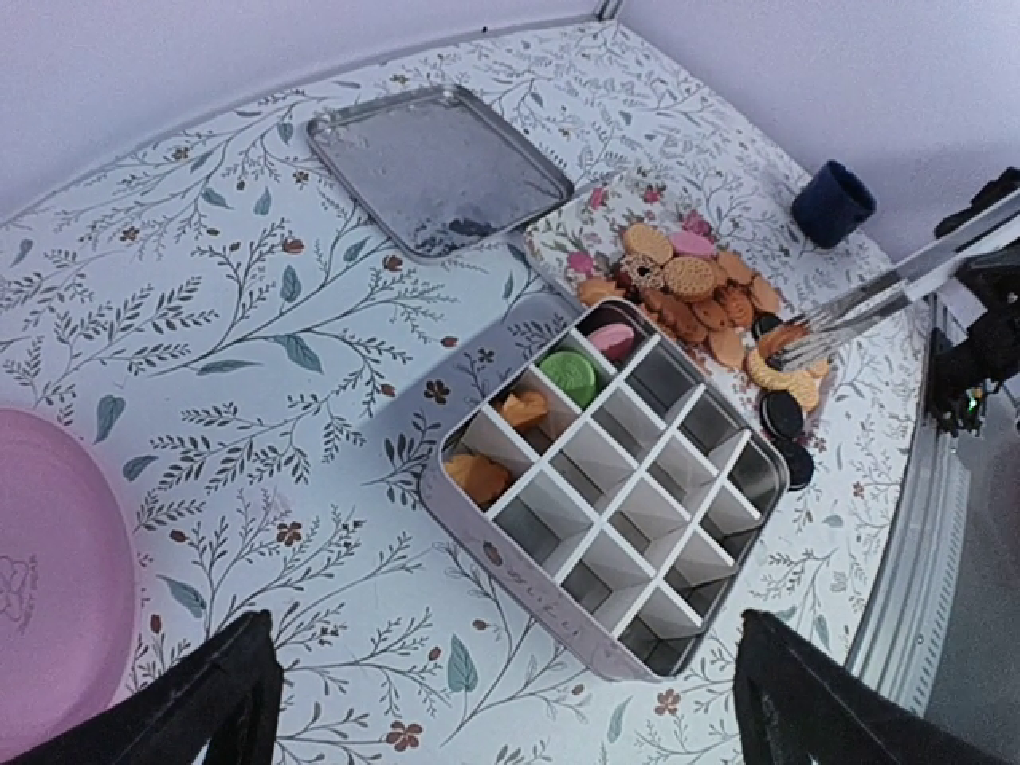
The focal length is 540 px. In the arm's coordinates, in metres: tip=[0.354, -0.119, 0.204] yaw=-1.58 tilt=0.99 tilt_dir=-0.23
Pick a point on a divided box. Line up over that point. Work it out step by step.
Divided box: pixel (608, 466)
Where the gripper would land: (388, 649)
Error right in the image ≈ 0.120 m
Error up in the image ≈ 0.108 m
Image right, in the arm's axes = (cos(yaw), sin(yaw)) = (cos(-1.58), sin(-1.58)) = (-0.009, -1.000)
Image up, in the arm's axes = (-sin(yaw), cos(yaw)) = (1.000, -0.009)
Move = error right × image right + error up × image up = 0.120 × (-0.009, -1.000) + 0.108 × (1.000, -0.009) = (0.107, -0.121) m
Target = tip + move = (0.354, -0.119) + (0.107, -0.121) = (0.461, -0.240) m
Distance to move = √(0.107² + (-0.121)²) = 0.162 m
Lined up before the move (within 0.02 m)? 0.162 ≥ 0.02, so no
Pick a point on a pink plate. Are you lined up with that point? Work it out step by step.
Pink plate: pixel (66, 545)
Where the gripper would land: (388, 649)
Error right in the image ≈ -0.186 m
Error up in the image ≈ 0.026 m
Image right, in the arm's axes = (cos(yaw), sin(yaw)) = (cos(-1.58), sin(-1.58)) = (-0.009, -1.000)
Image up, in the arm's axes = (-sin(yaw), cos(yaw)) = (1.000, -0.009)
Move = error right × image right + error up × image up = -0.186 × (-0.009, -1.000) + 0.026 × (1.000, -0.009) = (0.028, 0.186) m
Target = tip + move = (0.354, -0.119) + (0.028, 0.186) = (0.382, 0.067) m
Distance to move = √(0.028² + 0.186²) = 0.188 m
Lined up (within 0.02 m)? 0.188 ≥ 0.02, so no
